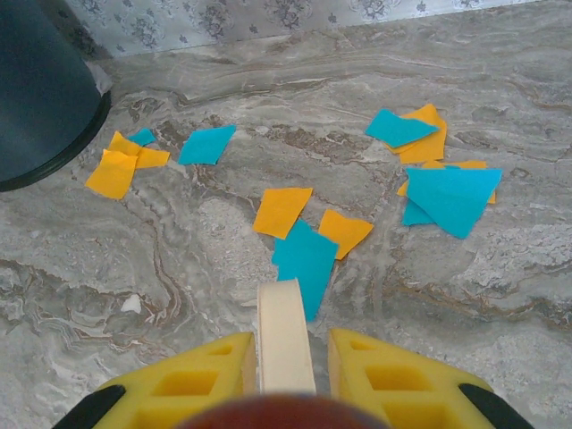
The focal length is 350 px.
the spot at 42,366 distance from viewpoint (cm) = 31
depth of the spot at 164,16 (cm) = 51
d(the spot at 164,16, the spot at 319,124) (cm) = 31
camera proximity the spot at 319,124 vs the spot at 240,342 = spot at 240,342
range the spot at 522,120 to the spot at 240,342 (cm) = 37
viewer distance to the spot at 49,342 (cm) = 33
